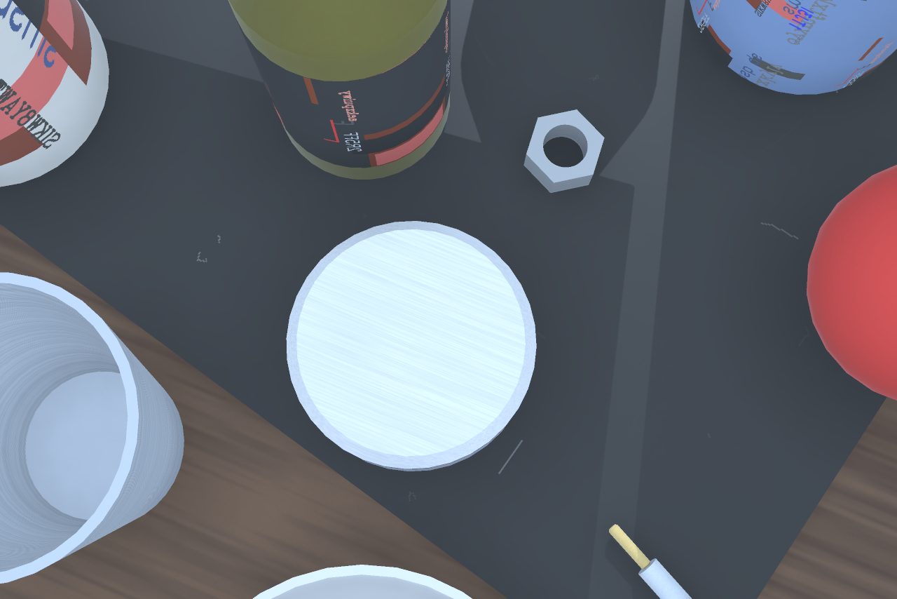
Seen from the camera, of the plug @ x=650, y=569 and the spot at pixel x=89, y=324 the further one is the plug @ x=650, y=569.
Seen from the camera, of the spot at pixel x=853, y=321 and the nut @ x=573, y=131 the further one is the nut @ x=573, y=131.
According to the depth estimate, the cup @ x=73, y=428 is 39cm from the camera.
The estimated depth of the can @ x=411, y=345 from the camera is 36cm.
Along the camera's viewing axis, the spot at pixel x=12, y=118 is 36cm out.
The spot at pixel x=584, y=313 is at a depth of 40cm.
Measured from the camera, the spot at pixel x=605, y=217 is 41cm away.
